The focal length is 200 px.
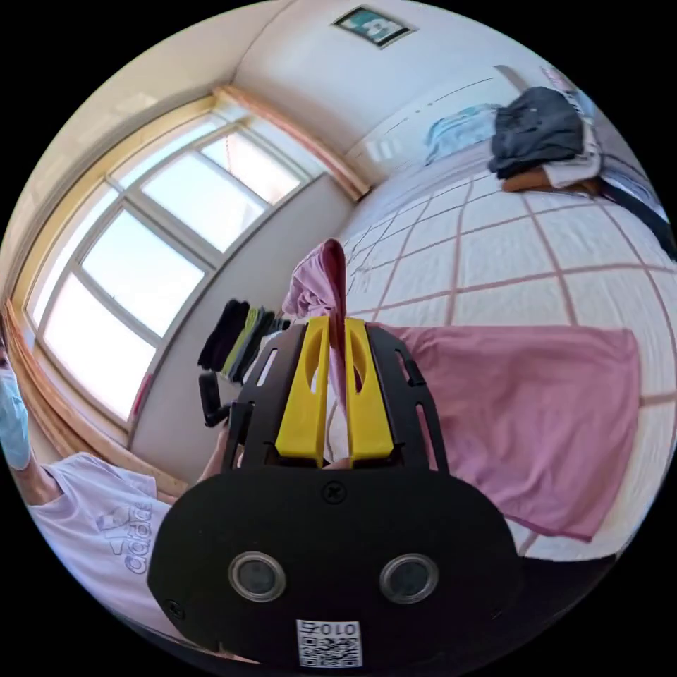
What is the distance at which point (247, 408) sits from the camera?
0.071 metres

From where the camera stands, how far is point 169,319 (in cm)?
115.0

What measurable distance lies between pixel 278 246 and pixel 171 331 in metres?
1.017

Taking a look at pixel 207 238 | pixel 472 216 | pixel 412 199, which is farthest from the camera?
pixel 207 238

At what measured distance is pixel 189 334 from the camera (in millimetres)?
1097

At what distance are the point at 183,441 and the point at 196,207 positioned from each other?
1819 millimetres

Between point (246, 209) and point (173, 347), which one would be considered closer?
point (173, 347)

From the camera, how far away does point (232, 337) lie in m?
0.862

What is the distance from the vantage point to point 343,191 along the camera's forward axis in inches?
67.21

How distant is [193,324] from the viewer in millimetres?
1111

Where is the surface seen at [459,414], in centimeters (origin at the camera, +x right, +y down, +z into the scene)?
(14.4, 8.3, 20.4)

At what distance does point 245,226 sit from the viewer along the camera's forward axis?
54.99 inches

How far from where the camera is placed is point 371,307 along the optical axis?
0.510m

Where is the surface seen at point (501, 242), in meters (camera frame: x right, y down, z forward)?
(0.329, -0.209, 0.289)

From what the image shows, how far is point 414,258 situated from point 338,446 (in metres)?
0.501

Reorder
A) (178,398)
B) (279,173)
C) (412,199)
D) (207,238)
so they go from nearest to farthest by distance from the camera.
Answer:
(412,199)
(178,398)
(207,238)
(279,173)

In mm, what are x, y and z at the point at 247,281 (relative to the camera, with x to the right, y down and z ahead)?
(-662, -454, 1289)

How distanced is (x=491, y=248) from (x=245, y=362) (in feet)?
3.243

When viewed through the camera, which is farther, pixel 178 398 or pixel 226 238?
pixel 226 238

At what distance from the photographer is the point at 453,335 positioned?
27.5 cm

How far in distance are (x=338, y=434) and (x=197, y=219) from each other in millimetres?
1841

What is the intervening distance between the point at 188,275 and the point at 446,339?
1692mm

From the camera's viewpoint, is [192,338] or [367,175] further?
[367,175]
